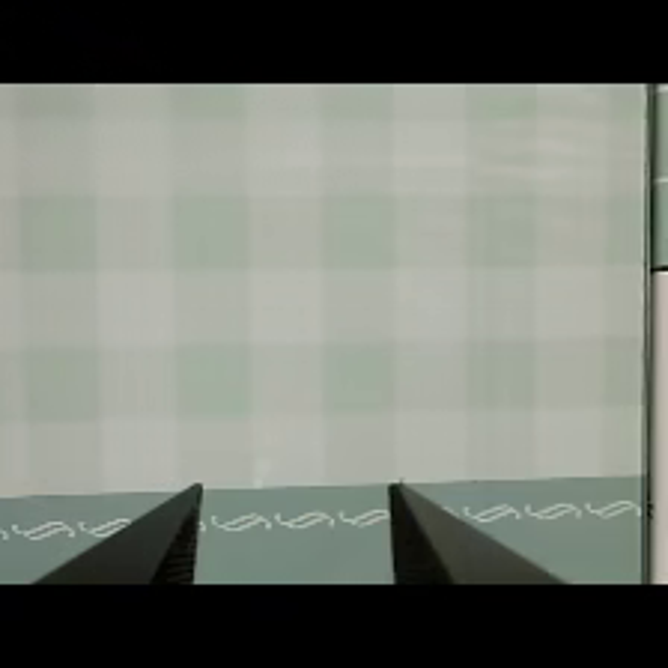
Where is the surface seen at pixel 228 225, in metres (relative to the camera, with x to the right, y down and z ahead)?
(-0.033, -0.080, 0.369)

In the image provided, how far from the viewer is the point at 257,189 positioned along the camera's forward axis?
1.207 feet

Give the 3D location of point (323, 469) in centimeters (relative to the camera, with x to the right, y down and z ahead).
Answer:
(1.9, 5.4, 37.9)

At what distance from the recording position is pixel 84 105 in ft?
1.177

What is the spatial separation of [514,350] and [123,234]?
0.225 metres

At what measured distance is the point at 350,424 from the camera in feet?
1.245

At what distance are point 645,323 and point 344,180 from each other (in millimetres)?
190

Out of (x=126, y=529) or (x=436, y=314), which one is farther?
(x=436, y=314)

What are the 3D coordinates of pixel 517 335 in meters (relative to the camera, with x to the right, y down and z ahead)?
(0.128, -0.021, 0.385)

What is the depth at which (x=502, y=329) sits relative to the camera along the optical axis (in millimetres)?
384

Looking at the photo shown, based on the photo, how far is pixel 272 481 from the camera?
0.378 metres

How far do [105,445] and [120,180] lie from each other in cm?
14.2

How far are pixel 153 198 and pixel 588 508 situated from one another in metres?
0.298

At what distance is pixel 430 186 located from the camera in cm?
37.7

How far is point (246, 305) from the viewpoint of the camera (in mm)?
373

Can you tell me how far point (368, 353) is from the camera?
1.243 ft

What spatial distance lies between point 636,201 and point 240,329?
0.236m

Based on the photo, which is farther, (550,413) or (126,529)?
(550,413)

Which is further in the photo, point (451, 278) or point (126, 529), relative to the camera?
point (451, 278)

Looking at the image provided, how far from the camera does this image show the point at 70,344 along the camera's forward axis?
36.7 centimetres

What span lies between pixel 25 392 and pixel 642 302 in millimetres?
347
